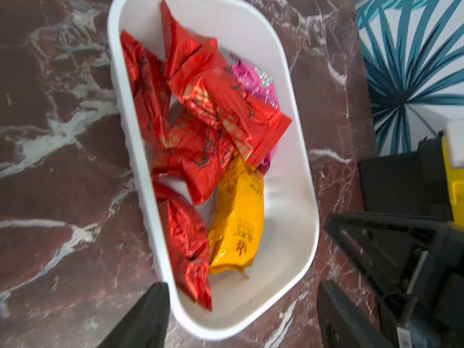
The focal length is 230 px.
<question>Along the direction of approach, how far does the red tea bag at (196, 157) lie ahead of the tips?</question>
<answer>4.4 in</answer>
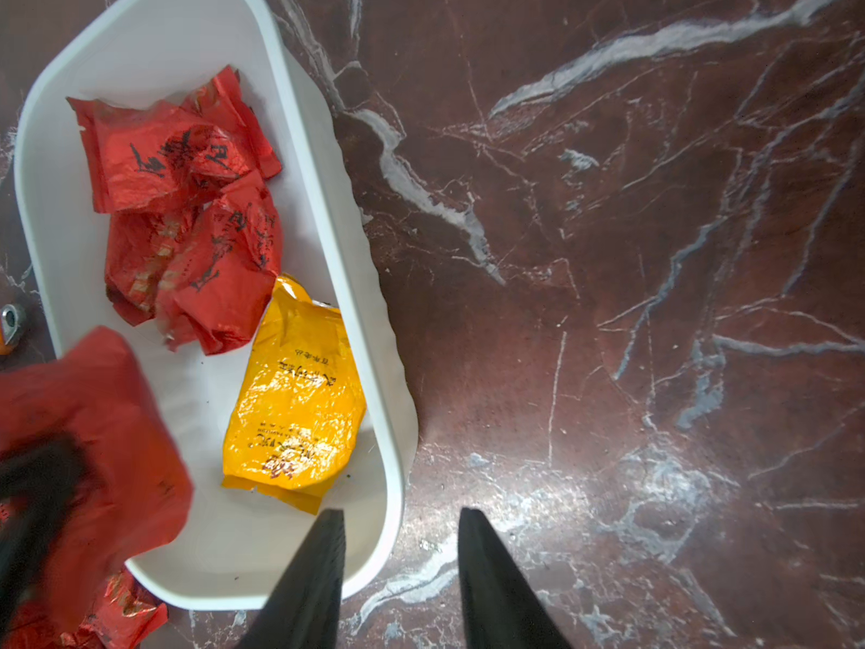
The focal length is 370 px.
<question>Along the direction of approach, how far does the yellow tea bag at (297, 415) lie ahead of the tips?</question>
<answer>3.0 in</answer>
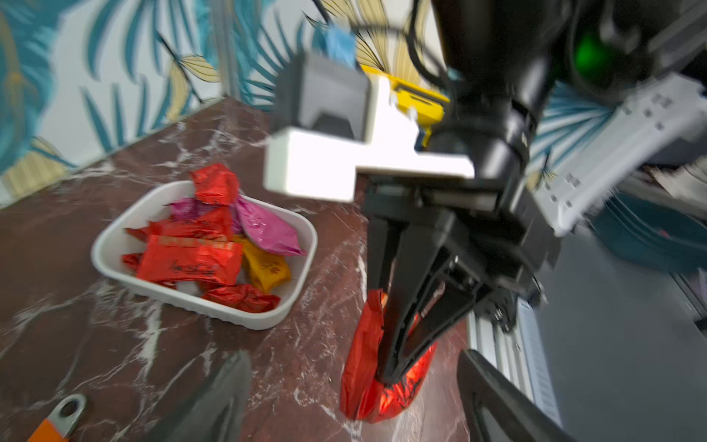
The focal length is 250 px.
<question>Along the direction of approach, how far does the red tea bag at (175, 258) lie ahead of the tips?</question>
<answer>7.3 in</answer>
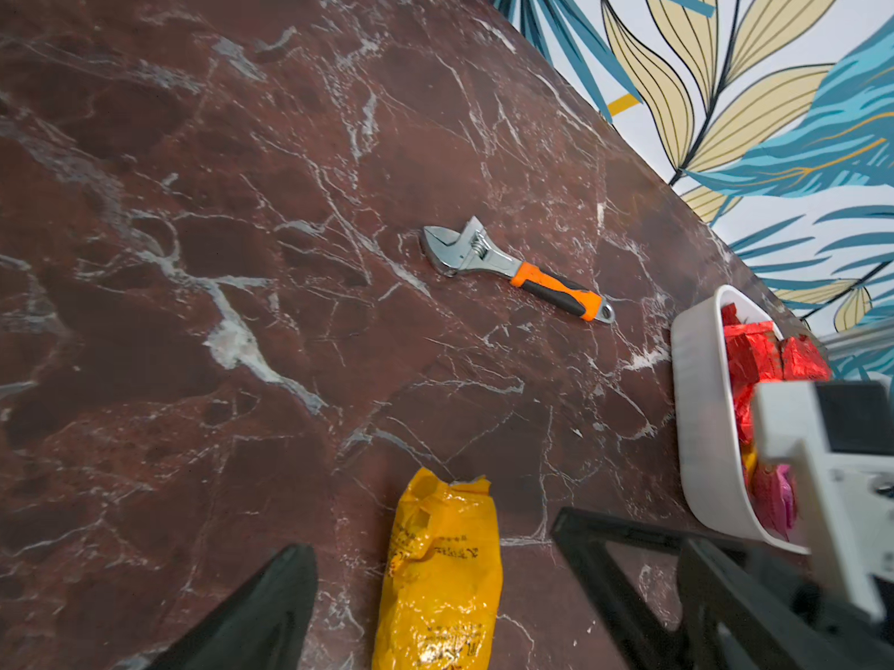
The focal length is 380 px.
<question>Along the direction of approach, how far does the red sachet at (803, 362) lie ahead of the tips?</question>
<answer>10.8 in</answer>
